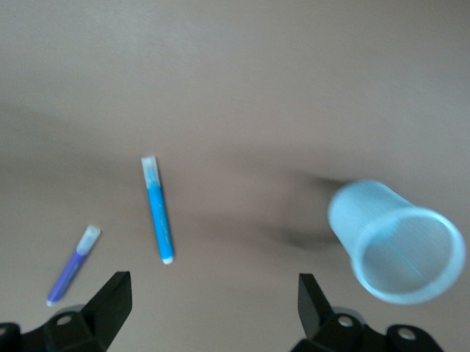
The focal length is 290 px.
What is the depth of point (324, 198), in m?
0.328
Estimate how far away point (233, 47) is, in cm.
29.1
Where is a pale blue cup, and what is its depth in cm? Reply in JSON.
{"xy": [405, 249], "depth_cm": 30.0}
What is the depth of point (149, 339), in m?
0.395
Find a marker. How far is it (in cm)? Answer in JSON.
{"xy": [92, 232], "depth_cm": 34.7}
